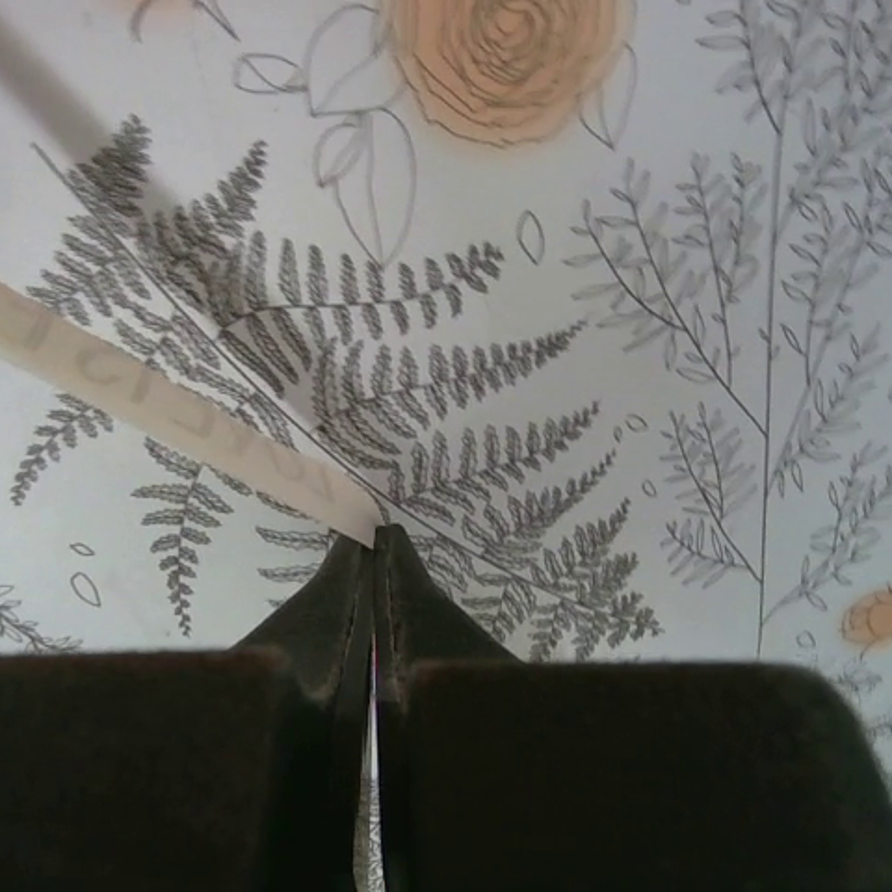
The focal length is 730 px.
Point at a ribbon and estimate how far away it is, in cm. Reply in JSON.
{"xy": [69, 355], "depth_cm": 12.2}
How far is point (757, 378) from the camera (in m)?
0.153
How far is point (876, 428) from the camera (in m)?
0.165
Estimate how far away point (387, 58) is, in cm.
11.7
